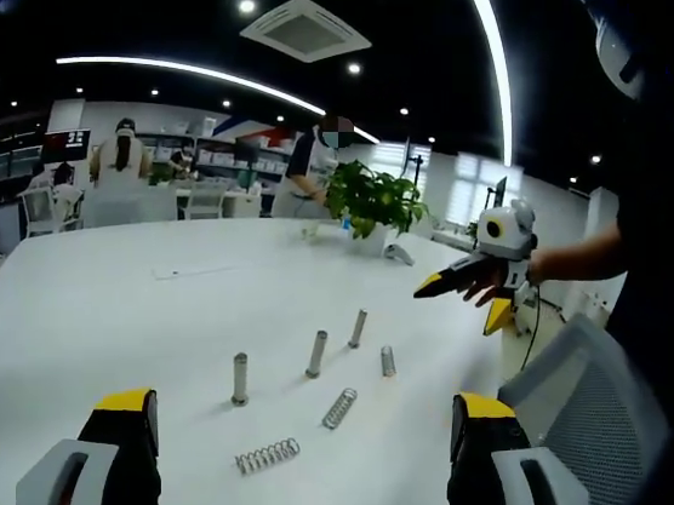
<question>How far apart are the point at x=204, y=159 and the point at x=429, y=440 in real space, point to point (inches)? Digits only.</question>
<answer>227.2</answer>
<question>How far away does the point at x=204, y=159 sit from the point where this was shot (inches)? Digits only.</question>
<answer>184.4</answer>
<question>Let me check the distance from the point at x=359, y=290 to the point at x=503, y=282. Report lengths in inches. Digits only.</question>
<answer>12.9</answer>
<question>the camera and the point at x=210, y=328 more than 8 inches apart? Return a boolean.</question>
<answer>true</answer>
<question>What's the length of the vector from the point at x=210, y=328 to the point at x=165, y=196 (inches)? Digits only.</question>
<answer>38.5</answer>
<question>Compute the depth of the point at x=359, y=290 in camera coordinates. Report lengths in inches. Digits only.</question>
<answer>22.5</answer>
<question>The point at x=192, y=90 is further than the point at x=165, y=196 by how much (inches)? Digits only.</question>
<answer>123.0</answer>
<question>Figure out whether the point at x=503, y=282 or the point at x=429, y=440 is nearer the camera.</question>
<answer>point at x=429, y=440</answer>
